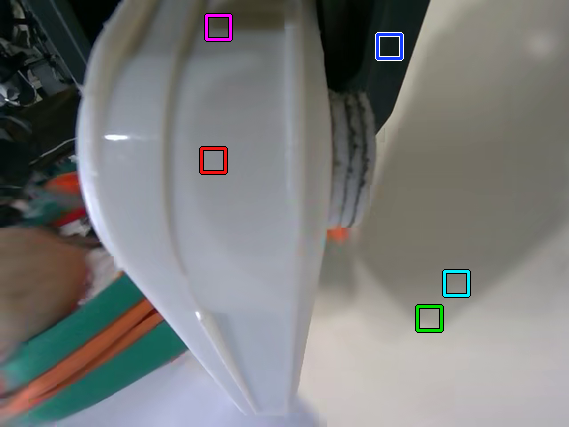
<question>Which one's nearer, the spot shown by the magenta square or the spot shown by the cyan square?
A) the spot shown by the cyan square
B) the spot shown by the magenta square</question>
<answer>B</answer>
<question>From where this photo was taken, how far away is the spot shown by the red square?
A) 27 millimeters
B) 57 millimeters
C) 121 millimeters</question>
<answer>B</answer>
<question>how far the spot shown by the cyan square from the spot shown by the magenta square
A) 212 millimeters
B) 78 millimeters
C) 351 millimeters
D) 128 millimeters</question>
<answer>A</answer>
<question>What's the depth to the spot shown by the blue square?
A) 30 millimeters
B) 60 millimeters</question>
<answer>B</answer>
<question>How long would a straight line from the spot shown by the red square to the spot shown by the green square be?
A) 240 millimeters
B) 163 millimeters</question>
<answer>A</answer>
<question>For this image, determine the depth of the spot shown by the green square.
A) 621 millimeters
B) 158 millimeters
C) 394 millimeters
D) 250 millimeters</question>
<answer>D</answer>
